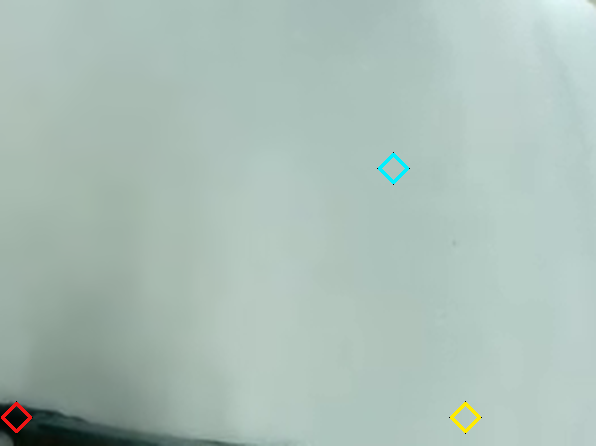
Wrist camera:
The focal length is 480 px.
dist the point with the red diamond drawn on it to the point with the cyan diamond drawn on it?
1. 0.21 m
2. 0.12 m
1
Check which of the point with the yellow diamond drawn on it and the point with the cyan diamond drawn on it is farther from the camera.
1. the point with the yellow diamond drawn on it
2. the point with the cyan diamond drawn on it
2
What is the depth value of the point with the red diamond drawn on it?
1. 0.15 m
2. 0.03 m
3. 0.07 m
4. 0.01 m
1
